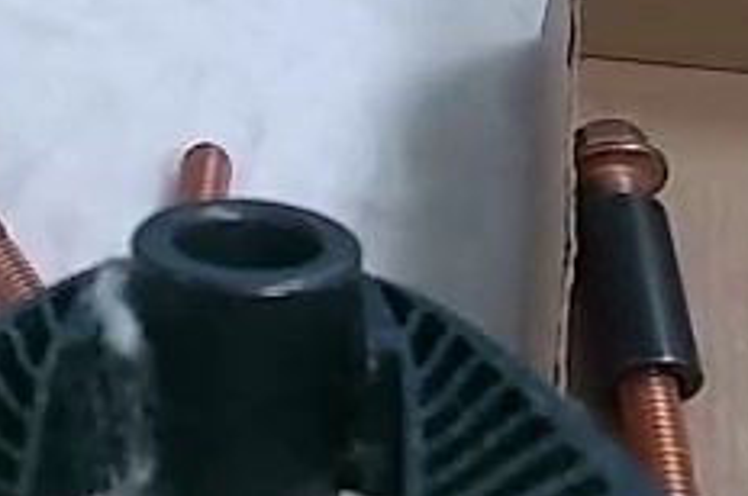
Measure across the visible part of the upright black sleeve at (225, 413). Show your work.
Real size: about 1.8 cm
Endpoints: (149, 411), (362, 419)
Apparent size = sqrt((362 - 149)^2 + (419 - 411)^2) = 213 px
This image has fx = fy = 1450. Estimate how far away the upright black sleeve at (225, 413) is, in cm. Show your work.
Depth = focal length * real size / apparent size = 1450 * 1.8 / 213 = 12.3 cm
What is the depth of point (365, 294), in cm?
12.4
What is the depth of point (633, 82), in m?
0.297
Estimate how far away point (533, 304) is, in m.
0.242
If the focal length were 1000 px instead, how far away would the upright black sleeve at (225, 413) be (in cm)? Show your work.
Depth = focal length * real size / apparent size = 1000 * 1.8 / 213 = 8.5 cm
